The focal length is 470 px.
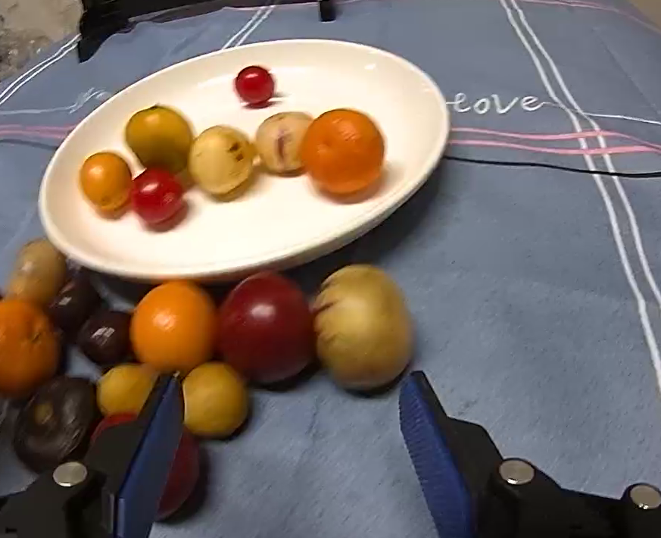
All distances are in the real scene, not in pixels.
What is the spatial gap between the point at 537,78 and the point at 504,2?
20.4 cm

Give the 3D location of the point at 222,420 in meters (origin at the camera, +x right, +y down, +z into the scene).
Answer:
(-0.038, 0.055, 0.159)

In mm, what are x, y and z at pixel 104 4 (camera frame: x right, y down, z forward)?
(-323, -388, 544)

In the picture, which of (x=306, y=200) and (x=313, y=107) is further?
(x=313, y=107)

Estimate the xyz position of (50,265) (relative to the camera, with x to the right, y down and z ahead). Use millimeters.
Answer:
(-140, -1, 203)

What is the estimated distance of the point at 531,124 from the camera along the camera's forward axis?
0.938ft

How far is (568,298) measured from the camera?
196mm

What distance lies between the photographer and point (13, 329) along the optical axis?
0.168 meters

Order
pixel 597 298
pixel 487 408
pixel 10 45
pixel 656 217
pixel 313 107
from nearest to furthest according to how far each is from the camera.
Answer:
pixel 487 408 < pixel 597 298 < pixel 656 217 < pixel 313 107 < pixel 10 45

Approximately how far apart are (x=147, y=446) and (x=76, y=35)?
0.725m

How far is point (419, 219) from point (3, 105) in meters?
0.511

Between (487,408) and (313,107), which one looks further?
(313,107)

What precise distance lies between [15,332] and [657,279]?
1.006 feet

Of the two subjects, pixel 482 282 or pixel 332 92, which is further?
pixel 332 92

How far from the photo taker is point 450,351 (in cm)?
18.5

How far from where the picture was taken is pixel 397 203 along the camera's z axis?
8.02 inches

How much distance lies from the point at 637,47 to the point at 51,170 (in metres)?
0.552

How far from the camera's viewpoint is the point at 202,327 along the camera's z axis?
0.573 ft

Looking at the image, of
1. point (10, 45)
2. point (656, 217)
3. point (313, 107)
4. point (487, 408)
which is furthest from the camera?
point (10, 45)

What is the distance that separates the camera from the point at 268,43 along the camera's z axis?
13.88 inches

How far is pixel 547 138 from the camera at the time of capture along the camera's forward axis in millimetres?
274

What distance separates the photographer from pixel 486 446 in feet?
0.288

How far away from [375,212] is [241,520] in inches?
5.28
